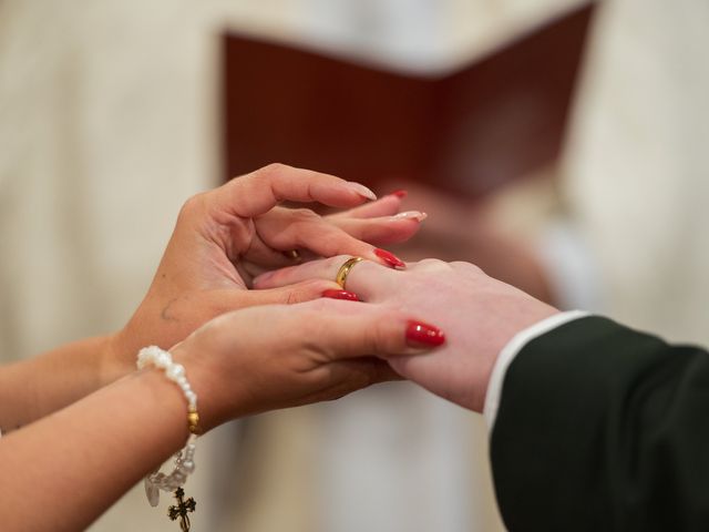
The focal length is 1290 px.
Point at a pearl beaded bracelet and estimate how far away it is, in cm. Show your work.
Pixel: (192, 423)
Edge pixels: (168, 353), (174, 490)
Span in the image = sqrt((174 - 168)^2 + (490 - 353)^2) = 137 px
Physical span: about 7.8 cm
Depth = focal length * physical span / span in the image = 1290 * 7.8 / 137 = 73.4 cm
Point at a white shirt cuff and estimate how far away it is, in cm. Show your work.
Pixel: (513, 354)
Edge pixels: (483, 415), (569, 310)
Span in the image = sqrt((569 - 483)^2 + (415 - 310)^2) = 136 px
Physical span: about 7.4 cm
Depth = focal length * physical span / span in the image = 1290 * 7.4 / 136 = 70.2 cm
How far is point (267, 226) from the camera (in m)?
0.861
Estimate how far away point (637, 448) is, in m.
0.656
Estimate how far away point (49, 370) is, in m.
0.877
